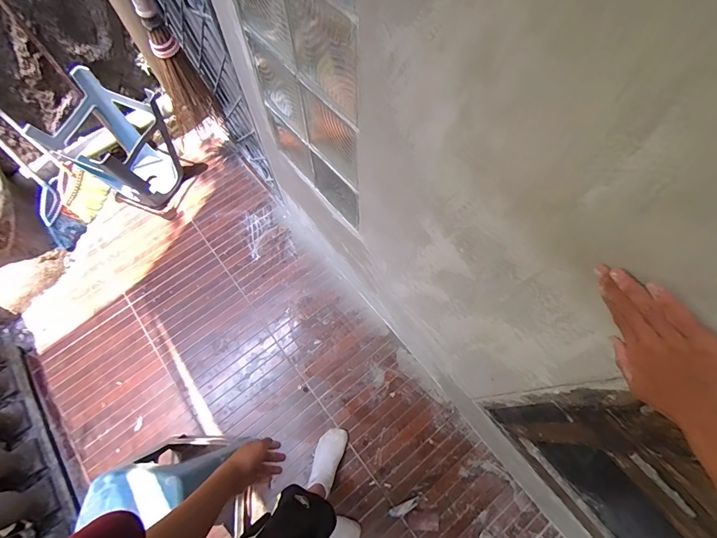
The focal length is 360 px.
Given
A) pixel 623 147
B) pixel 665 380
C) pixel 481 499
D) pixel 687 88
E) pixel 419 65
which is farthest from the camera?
pixel 481 499

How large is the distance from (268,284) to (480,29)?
4.269 feet

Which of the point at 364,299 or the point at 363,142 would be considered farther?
the point at 364,299

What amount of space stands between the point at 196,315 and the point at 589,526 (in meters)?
1.432

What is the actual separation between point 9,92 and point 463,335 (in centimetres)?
169.2

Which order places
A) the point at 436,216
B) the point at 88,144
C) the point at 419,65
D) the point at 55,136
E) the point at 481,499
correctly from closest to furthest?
the point at 419,65
the point at 436,216
the point at 481,499
the point at 55,136
the point at 88,144

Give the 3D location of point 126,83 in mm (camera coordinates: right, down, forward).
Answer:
(-974, -779, 1500)

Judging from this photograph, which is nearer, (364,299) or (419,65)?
(419,65)

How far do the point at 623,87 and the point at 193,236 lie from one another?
1.597m

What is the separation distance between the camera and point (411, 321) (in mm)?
1125

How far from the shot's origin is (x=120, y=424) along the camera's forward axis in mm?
1299

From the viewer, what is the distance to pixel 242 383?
135.0 centimetres

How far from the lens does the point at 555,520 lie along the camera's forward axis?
1192mm

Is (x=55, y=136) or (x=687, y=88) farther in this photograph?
(x=55, y=136)

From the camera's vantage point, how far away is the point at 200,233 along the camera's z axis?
1.569m

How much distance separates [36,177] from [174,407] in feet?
3.597

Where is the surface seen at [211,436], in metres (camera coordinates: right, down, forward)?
(-0.531, 0.606, 1.293)

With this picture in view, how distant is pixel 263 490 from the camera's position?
125.1cm

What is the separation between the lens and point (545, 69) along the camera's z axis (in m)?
0.317

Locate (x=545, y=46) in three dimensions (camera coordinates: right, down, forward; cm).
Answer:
(16.0, -19.0, 30.4)

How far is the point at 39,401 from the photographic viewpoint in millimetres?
1326

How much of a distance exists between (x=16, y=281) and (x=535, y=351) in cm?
177.7

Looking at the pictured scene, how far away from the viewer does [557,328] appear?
1.727 ft
